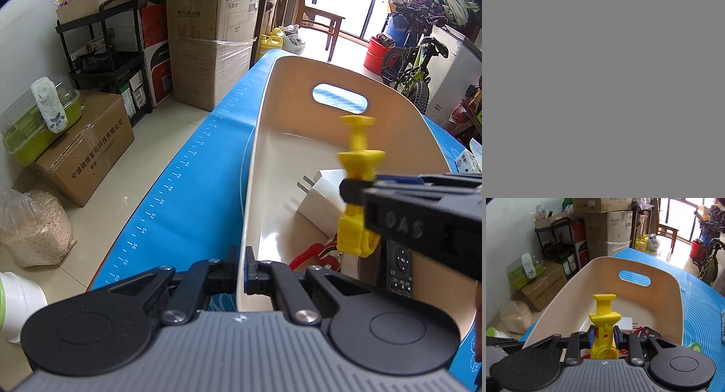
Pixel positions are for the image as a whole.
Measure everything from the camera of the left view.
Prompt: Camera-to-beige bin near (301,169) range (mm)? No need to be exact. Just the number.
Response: 283

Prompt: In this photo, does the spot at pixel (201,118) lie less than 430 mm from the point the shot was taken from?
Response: no

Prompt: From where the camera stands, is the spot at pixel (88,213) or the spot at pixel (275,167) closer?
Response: spot at pixel (275,167)

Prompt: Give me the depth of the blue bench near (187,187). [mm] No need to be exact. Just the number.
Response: 252

